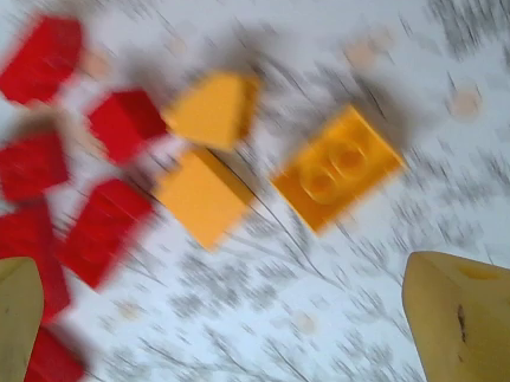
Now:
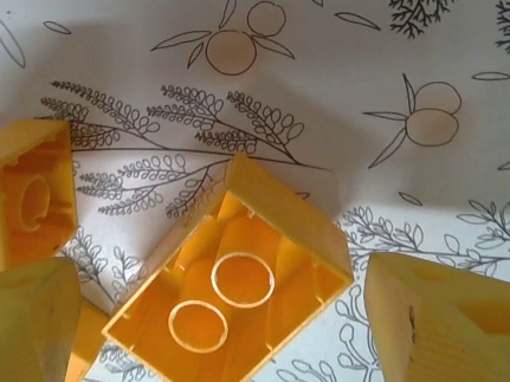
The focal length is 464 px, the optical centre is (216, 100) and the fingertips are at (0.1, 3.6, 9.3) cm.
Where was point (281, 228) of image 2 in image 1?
[376, 134]
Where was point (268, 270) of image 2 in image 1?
[365, 159]
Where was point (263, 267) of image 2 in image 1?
[363, 158]
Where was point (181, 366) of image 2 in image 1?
[302, 207]
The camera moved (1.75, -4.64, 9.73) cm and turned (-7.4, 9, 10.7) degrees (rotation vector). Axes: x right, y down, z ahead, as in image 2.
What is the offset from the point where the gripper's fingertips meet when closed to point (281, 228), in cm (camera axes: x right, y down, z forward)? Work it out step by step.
Match in image 1: (376, 134)
Lens distortion: small
With the camera's turn undone = (376, 134) rotated by (7.4, -9, -10.7) degrees = (297, 52)
Disparity in y = 52 − 228 = -176 px
Pixels from centre = 52 − 100 = -48 px
Depth = (focal length × move down − pixels from centre × move ahead) ÷ disparity = (464 × (-4.64) − (-48) × 9.73) ÷ (-176) = (-2152.96 − (-467.04)) ÷ (-176) = -1685.92 ÷ (-176) = 9.6 cm
Right of the camera = (x − centre x) × depth ÷ focal length = (281 − 216) × 9.6 ÷ 464 = 1.3 cm
Down from the camera = (y − centre y) × depth ÷ focal length = (228 − 100) × 9.6 ÷ 464 = 2.6 cm
Offset = (right, down, depth) − fingertips = (1.3, 2.6, 9.6) − (0.1, 3.6, 9.3) = (1.2, -1.0, 0.3) cm
Between the fingers? maybe
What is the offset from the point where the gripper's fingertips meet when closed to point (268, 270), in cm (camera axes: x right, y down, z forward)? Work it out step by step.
Match in image 1: (365, 159)
Lens distortion: small
With the camera's turn undone = (365, 159) rotated by (7.4, -9, -10.7) degrees = (290, 77)
Disparity in y = 77 − 270 = -193 px
Pixels from centre = 77 − 100 = -23 px
Depth = (focal length × move down − pixels from centre × move ahead) ÷ disparity = (464 × (-4.64) − (-23) × 9.73) ÷ (-193) = (-2152.96 − (-223.79)) ÷ (-193) = -1929.17 ÷ (-193) = 10.0 cm
Right of the camera = (x − centre x) × depth ÷ focal length = (268 − 216) × 10.0 ÷ 464 = 1.1 cm
Down from the camera = (y − centre y) × depth ÷ focal length = (270 − 100) × 10.0 ÷ 464 = 3.7 cm
Offset = (right, down, depth) − fingertips = (1.1, 3.7, 10.0) − (0.1, 3.6, 9.3) = (1.0, 0.1, 0.7) cm
Between the fingers? maybe
